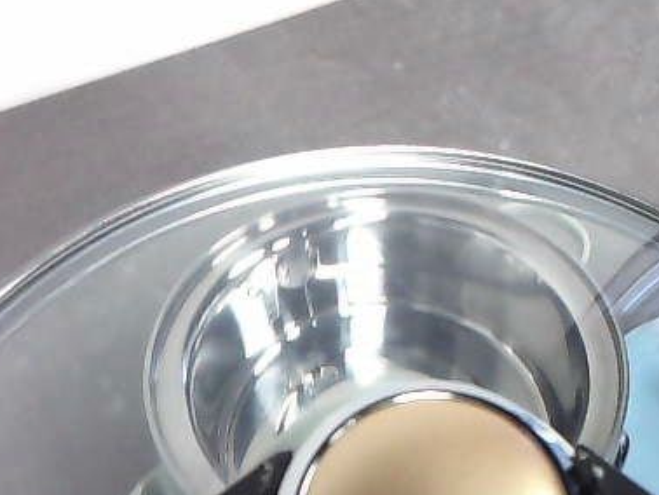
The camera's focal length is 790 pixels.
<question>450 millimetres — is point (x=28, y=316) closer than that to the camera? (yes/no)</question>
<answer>Yes</answer>
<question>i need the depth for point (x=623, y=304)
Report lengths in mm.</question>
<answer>Estimated at 206 millimetres.</answer>
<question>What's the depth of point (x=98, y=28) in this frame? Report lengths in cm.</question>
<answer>Point (x=98, y=28) sits about 77.0 centimetres away.</answer>
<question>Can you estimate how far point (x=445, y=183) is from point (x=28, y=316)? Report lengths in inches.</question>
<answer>Around 4.0 inches.</answer>
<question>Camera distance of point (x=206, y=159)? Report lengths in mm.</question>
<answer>It's 711 millimetres away.</answer>
